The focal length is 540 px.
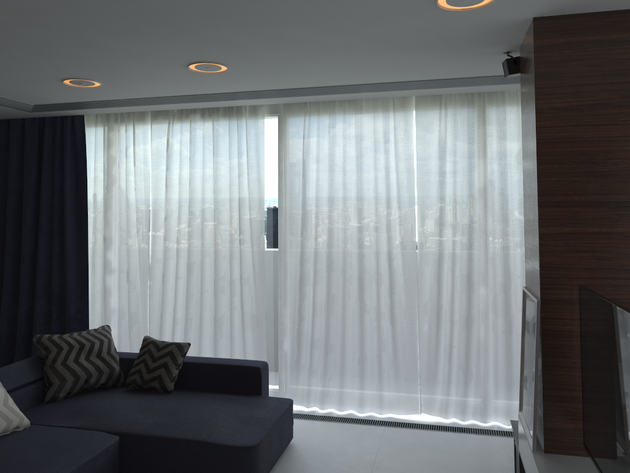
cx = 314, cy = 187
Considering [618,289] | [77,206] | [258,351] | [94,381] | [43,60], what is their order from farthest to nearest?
[77,206] → [258,351] → [94,381] → [43,60] → [618,289]

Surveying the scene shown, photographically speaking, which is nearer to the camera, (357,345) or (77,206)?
(357,345)

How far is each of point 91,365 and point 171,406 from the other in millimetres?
779

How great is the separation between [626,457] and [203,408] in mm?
2603

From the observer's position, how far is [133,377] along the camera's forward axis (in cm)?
401

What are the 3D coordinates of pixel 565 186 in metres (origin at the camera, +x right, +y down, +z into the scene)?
(1.17, 0.00, 2.54)

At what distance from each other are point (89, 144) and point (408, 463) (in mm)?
3870

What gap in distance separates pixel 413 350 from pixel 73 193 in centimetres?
339

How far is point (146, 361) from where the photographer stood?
13.3 ft

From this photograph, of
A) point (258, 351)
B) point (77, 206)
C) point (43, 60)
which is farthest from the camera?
point (77, 206)

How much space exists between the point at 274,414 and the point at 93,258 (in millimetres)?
2484

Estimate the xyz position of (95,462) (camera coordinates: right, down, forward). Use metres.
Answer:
(-1.22, 1.51, 3.00)

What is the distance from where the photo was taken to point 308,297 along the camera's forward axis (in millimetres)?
4560

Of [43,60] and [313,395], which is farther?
[313,395]

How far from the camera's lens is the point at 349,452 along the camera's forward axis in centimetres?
369

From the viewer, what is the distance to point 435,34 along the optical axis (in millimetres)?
2851

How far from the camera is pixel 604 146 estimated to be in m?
2.51

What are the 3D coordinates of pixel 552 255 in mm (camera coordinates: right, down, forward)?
(1113, 318, 2544)

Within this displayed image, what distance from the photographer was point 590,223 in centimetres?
251

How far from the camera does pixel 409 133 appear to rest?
4.39 m

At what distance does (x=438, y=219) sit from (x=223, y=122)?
207 centimetres

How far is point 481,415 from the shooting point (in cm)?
416

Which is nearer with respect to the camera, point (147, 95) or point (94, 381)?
point (94, 381)
